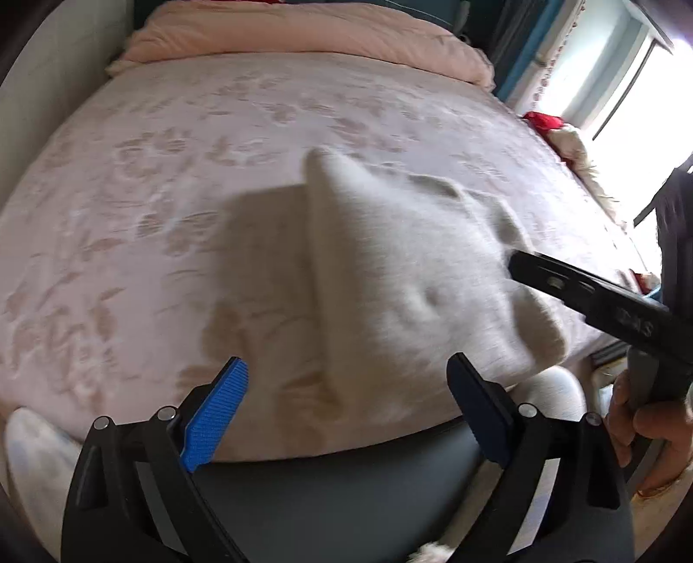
Question: Checking: how far is the bed at pixel (130,259) from my camera right now, in cm? Tell me briefly.
Answer: The bed at pixel (130,259) lies at roughly 20.4 centimetres from the camera.

Question: Depth of the cream knitted garment at pixel (403,282) from the viewer, in cm? Tell me briefly.
Answer: The range from the camera to the cream knitted garment at pixel (403,282) is 18.8 centimetres.

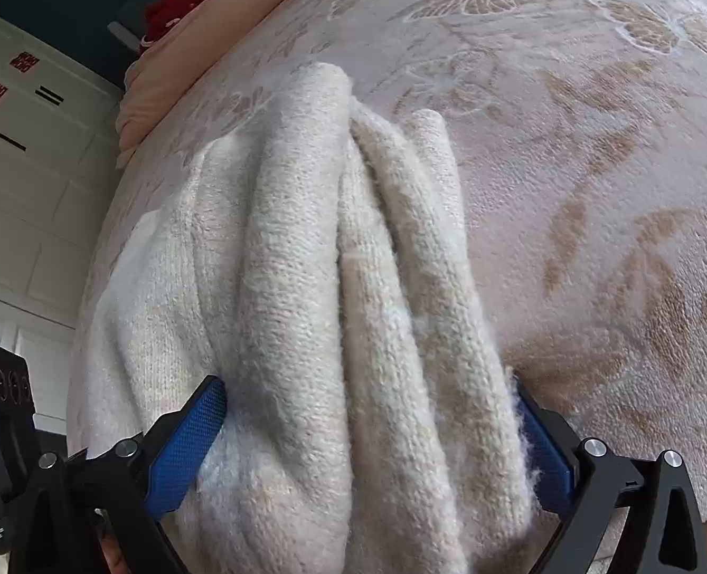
Question: Checking: how far is the pink quilt at pixel (181,56) from my camera right now, in cm? Tell me briefly.
Answer: The pink quilt at pixel (181,56) lies at roughly 69.4 centimetres from the camera.

Question: Depth of the spot at (448,332) from the viewer, in cm? Tell me briefly.
Answer: The range from the camera to the spot at (448,332) is 9.4 centimetres.

